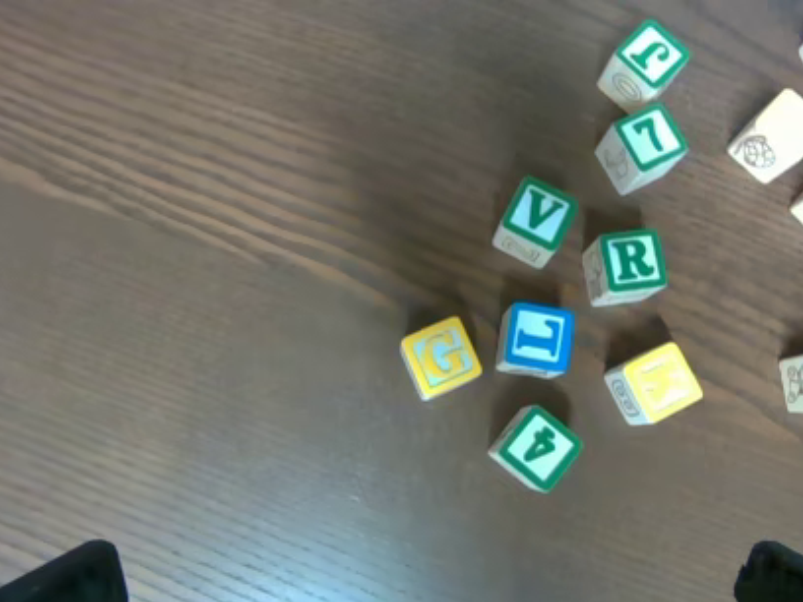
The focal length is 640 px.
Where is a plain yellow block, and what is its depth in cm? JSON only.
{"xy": [441, 357], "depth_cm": 29.9}
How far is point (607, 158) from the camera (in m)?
0.34
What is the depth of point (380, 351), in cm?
32.9
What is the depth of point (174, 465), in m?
0.32
